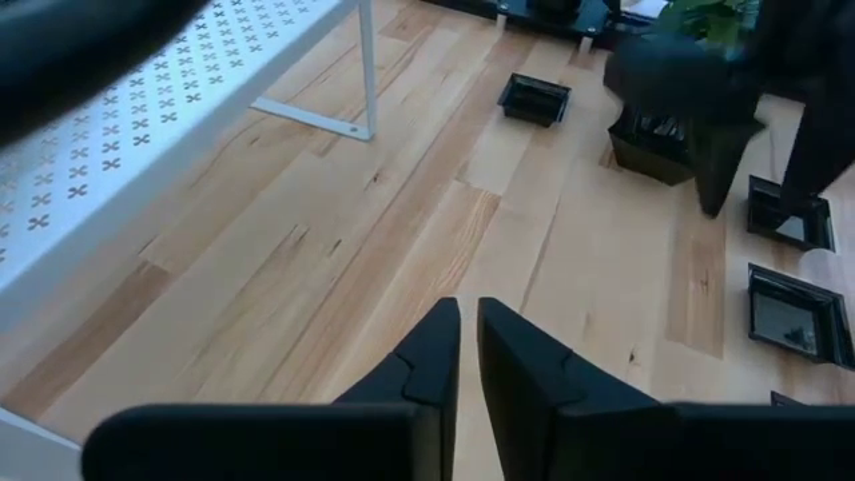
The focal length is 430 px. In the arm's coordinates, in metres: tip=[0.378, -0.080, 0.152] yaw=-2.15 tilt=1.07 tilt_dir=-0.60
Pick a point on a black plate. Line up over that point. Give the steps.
Black plate: at (532, 99)
Where the gripper would land: (436, 477)
Gap right in the image ≈ 0.094 m
Gap up in the image ≈ 0.331 m
Image right, in the arm's axes = (cos(yaw), sin(yaw)) = (cos(-2.15), sin(-2.15)) = (-0.547, -0.837)
Image up, in the arm's axes = (-sin(yaw), cos(yaw)) = (0.837, -0.547)
Move = gap right * image right + gap up * image up = 0.094 * (-0.547, -0.837) + 0.331 * (0.837, -0.547) = (0.226, -0.260) m
New position = tip + move = (0.378, -0.080) + (0.226, -0.260) = (0.604, -0.340) m
Length of the move = sqrt(0.226^2 + (-0.260)^2) = 0.344 m
Lined up to begin with (within 0.02 m)? 0.344 >= 0.02, so no
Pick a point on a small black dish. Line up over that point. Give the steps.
Small black dish: at (796, 227)
Where the gripper would land: (436, 477)
Gap right in the image ≈ 0.294 m
Gap up in the image ≈ 0.184 m
Image right, in the arm's axes = (cos(yaw), sin(yaw)) = (cos(-2.15), sin(-2.15)) = (-0.547, -0.837)
Image up, in the arm's axes = (-sin(yaw), cos(yaw)) = (0.837, -0.547)
Move = gap right * image right + gap up * image up = 0.294 * (-0.547, -0.837) + 0.184 * (0.837, -0.547) = (-0.007, -0.347) m
New position = tip + move = (0.378, -0.080) + (-0.007, -0.347) = (0.371, -0.427) m
Length of the move = sqrt((-0.007)^2 + (-0.347)^2) = 0.347 m
Lined up to begin with (within 0.02 m)? 0.347 >= 0.02, so no
